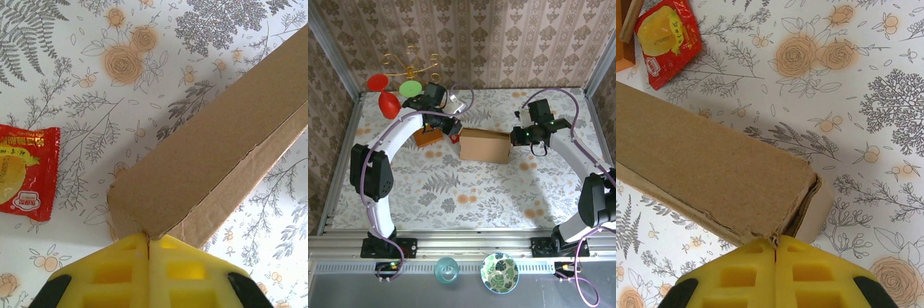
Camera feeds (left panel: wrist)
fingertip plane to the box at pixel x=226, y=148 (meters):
0.03
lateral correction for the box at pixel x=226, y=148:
right
